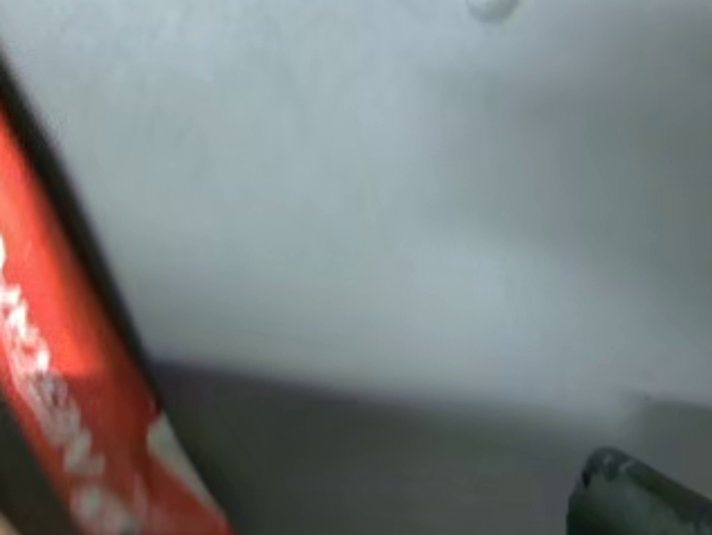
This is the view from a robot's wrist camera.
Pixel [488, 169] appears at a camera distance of 11.6 cm.
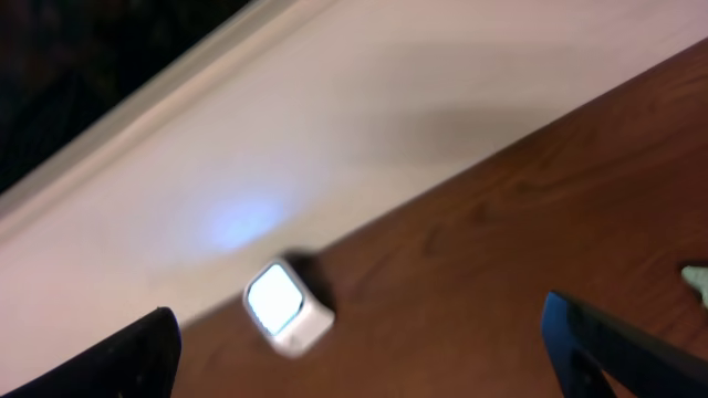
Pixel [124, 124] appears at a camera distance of 39.7 cm.
